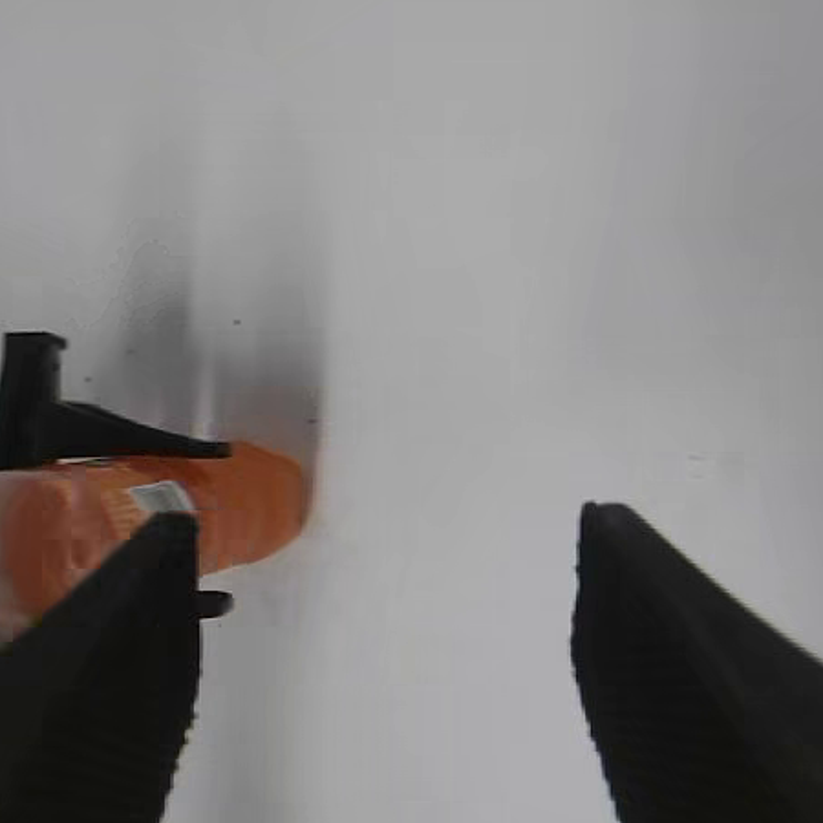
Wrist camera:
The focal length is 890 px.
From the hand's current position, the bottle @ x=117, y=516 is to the left.
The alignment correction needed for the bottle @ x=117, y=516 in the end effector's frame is 8.5 cm to the left and 8.5 cm down.
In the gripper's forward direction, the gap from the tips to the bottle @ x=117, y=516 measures 15.2 cm.
